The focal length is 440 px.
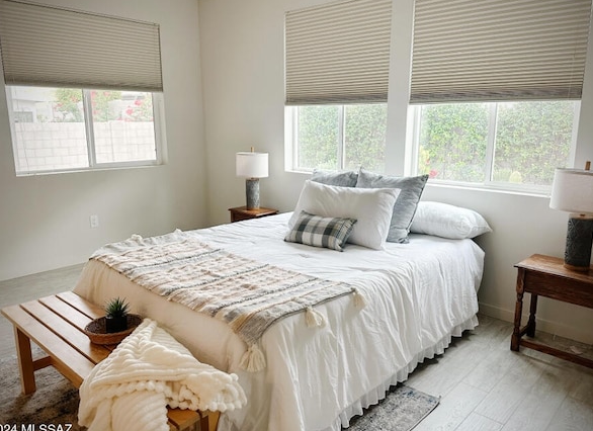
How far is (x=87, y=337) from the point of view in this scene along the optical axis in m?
2.01

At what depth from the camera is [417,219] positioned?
10.1 ft

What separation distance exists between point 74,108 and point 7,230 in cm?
128

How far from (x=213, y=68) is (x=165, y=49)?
54 cm

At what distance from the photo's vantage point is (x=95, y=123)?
173 inches

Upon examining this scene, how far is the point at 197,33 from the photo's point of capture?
5011mm

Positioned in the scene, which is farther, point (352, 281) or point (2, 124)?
point (2, 124)

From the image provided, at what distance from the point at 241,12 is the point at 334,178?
2.30m

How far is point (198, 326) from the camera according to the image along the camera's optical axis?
1.84 m

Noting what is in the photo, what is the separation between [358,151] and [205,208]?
229cm

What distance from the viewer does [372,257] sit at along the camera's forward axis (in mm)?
2558

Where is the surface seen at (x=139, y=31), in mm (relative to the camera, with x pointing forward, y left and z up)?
(4511, 1618, 1889)

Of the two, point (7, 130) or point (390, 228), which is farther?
point (7, 130)

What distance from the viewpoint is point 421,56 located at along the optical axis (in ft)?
10.7

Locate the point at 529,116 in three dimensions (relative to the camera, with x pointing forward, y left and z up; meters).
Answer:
(2.96, -1.58, 0.67)

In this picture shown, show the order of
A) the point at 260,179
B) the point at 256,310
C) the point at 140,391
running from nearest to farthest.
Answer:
the point at 140,391, the point at 256,310, the point at 260,179

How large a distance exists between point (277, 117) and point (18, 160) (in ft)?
7.86

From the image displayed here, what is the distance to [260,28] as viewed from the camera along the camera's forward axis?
4.35 m

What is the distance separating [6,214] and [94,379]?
9.77ft

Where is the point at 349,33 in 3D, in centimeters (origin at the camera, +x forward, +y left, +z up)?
(367, -45, 152)

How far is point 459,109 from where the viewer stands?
10.7ft

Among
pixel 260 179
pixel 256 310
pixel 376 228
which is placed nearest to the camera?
pixel 256 310

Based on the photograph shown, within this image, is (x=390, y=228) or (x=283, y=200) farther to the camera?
(x=283, y=200)
